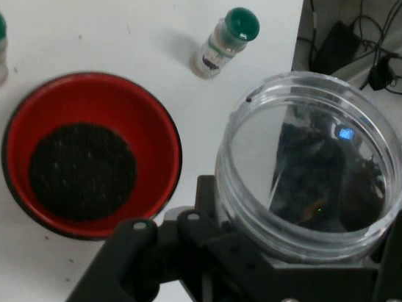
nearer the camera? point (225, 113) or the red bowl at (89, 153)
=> red bowl at (89, 153)
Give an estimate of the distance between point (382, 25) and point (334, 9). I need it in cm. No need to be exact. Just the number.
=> 17
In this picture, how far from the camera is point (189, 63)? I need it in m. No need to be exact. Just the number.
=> 0.52
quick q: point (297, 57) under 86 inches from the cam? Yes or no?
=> Yes
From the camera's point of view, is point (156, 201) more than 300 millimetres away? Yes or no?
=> Yes
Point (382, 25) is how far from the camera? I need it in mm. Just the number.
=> 1370
